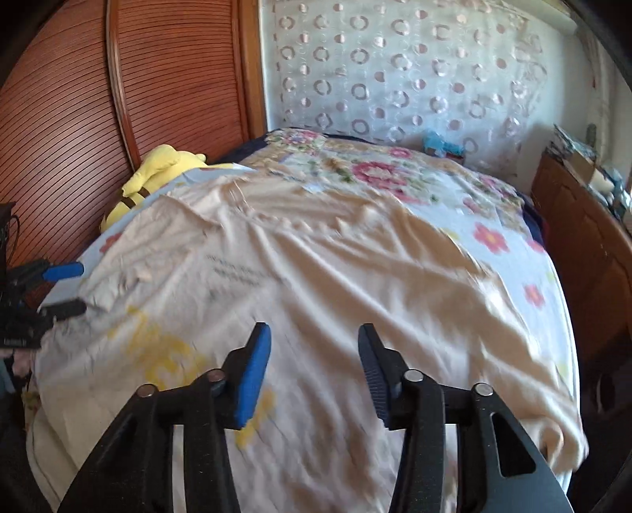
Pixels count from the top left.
(1) The spot at (452, 125) is how far from the camera? (Unit: metres)
Solution: Depth: 1.366 m.
(2) From this vantage point, how far off is the spot at (221, 405)? (Unit: metres)
Solution: It's roughly 0.064 m from the lens.
(3) Identify whichever of the spot at (326, 157) and the spot at (288, 288) lies farther from the camera.
Solution: My answer is the spot at (326, 157).
